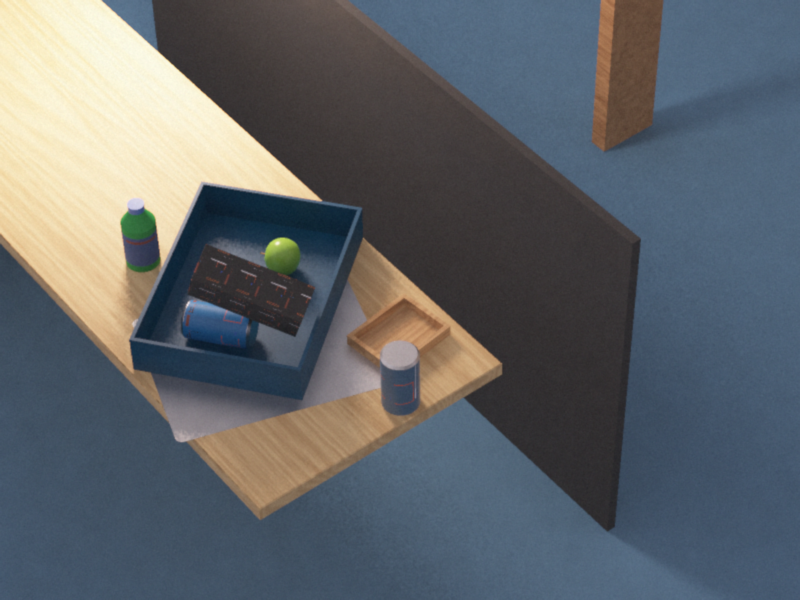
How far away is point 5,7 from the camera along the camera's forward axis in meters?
4.49

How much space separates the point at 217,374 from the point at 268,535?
73.8 centimetres

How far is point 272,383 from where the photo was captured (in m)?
3.73

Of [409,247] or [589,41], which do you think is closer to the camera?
[409,247]

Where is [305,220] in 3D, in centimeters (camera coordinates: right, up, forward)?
(-17.0, 14.3, 401.0)

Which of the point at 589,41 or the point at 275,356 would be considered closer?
the point at 275,356

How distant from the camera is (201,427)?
370.8 cm

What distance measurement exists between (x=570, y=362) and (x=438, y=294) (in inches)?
16.62

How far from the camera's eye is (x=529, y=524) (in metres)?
4.42

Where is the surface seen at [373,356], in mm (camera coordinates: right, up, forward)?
(-45, -96, 3790)

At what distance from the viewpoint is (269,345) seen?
3831 millimetres

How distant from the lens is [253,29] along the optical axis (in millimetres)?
4647

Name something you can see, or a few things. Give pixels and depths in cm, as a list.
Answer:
- bottle [140, 237]: 389.9 cm
- box [250, 290]: 372.1 cm

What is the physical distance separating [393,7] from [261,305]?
198.5 cm

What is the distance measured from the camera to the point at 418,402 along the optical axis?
3719 mm

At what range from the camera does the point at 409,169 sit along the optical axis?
14.330ft

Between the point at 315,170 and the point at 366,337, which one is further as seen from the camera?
the point at 315,170

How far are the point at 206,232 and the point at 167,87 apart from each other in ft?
1.37
